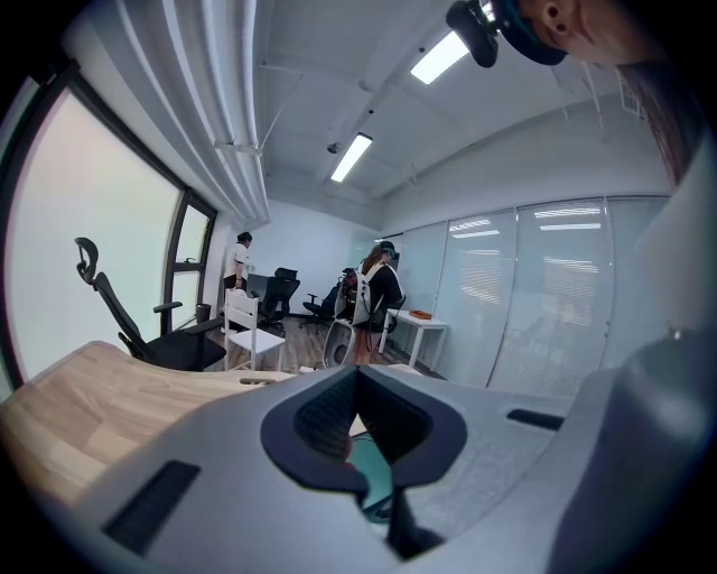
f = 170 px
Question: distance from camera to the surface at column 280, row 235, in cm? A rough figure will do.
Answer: Roughly 341 centimetres.

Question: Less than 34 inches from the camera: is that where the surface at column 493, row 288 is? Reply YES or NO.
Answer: NO.

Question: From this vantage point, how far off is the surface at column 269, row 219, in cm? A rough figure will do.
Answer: Roughly 307 centimetres.

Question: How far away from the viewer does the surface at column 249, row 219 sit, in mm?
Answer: The depth is 3061 millimetres.

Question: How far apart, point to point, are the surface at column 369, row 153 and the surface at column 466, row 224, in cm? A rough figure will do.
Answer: approx 210 centimetres

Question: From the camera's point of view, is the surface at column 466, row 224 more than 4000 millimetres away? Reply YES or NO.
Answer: NO.

